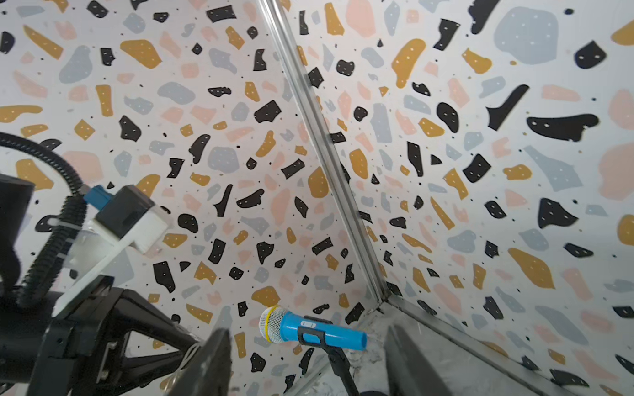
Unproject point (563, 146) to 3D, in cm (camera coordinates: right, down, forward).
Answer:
(26.1, -5.2, 33.0)

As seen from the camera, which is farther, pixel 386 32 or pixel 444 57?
pixel 386 32

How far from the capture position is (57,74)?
1.515 feet

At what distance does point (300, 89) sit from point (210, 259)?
36.6 centimetres

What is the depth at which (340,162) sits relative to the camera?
0.685 metres

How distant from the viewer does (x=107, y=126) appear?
50.2cm

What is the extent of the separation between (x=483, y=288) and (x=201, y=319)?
51.1 cm

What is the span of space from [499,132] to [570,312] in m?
0.242

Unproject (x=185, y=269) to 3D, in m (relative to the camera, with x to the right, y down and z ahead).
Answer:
(-0.250, 0.124, 0.588)

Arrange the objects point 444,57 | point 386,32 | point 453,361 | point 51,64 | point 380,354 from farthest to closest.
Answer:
point 380,354 > point 453,361 > point 51,64 > point 386,32 > point 444,57

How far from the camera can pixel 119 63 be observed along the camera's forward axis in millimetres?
497

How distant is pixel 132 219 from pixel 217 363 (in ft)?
0.563

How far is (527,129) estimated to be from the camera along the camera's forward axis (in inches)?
13.77

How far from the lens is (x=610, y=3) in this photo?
249 mm

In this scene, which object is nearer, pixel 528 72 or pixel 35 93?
pixel 528 72

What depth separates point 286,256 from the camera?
684 mm

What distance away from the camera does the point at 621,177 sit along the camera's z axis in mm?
306

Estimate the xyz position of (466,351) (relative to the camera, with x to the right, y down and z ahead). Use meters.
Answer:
(0.264, 0.250, 0.579)

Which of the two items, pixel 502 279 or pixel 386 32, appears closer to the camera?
pixel 386 32

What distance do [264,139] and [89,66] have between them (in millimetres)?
317

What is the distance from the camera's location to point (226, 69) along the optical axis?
57.5 cm

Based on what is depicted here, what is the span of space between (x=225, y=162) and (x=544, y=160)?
50.3cm

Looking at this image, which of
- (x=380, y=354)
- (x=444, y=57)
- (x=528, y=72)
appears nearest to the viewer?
(x=528, y=72)
